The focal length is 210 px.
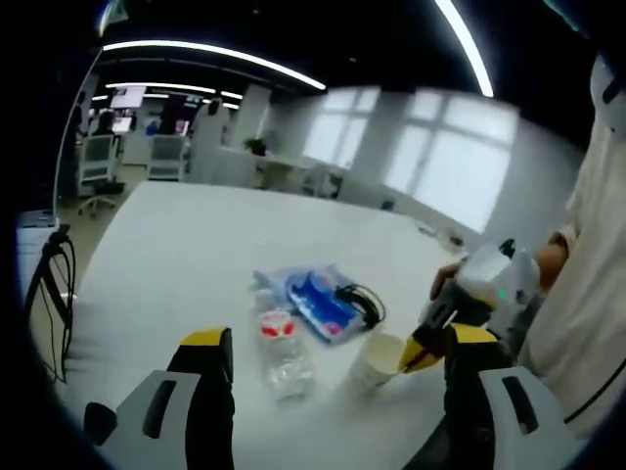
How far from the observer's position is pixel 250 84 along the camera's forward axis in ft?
13.218

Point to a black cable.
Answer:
(367,299)

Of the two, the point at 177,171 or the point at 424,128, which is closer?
the point at 177,171

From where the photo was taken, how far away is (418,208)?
2.604 meters

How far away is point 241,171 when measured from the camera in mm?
1256

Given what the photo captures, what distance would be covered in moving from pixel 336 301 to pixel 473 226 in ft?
7.852

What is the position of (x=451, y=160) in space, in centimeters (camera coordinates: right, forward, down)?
(151.0, 222.4, -104.7)

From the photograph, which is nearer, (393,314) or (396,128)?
(393,314)

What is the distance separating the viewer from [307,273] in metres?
0.423

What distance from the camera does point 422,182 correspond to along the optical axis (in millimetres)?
2545

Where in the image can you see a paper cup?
(375,362)

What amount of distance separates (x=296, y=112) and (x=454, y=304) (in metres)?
5.736

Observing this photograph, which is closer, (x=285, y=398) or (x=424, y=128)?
(x=285, y=398)

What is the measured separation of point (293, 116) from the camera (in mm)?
4717

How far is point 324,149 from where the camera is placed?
12.782 feet

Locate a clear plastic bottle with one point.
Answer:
[284,354]

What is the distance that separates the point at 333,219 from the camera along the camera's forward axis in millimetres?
1015

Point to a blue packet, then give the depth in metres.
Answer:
(318, 304), 0.380 metres

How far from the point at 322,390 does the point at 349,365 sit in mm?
70

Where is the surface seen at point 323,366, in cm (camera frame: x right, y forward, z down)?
(-1.6, 27.6, 19.0)

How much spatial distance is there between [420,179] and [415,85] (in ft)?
5.410

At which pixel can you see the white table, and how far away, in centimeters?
[196, 245], 43.0 centimeters
